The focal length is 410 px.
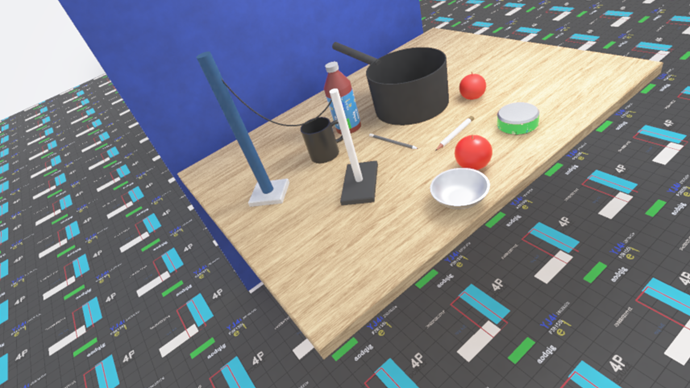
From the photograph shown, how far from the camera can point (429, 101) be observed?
974 mm

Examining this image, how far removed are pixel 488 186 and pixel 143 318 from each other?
141.0 cm

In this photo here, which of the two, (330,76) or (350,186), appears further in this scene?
(330,76)

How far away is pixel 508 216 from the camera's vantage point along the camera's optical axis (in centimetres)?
149.8

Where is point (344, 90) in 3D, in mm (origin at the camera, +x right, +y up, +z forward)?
(-1, 249, 975)

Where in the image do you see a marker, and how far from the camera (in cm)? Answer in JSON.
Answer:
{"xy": [455, 133], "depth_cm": 92.1}

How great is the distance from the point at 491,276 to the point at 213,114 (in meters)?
1.004

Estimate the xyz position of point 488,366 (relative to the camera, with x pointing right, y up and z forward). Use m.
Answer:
(0.393, -0.472, 1.119)

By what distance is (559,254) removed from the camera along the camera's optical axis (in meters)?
1.327

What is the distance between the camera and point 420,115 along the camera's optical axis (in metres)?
0.993

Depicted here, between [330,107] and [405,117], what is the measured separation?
7.30 inches

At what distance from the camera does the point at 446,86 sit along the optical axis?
1005 millimetres

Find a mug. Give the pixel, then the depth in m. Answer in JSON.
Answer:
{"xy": [322, 140], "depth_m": 0.937}

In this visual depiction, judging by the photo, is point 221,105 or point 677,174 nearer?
point 221,105

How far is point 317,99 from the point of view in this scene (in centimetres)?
124.5

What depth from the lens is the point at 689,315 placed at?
1.093 metres

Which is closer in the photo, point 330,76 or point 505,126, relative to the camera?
point 505,126

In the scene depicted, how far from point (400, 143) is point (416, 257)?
339 mm

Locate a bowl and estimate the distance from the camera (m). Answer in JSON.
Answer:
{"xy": [459, 187], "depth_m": 0.792}

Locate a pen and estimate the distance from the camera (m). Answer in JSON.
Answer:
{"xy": [392, 142], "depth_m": 0.962}

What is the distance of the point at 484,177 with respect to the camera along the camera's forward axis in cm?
75.7
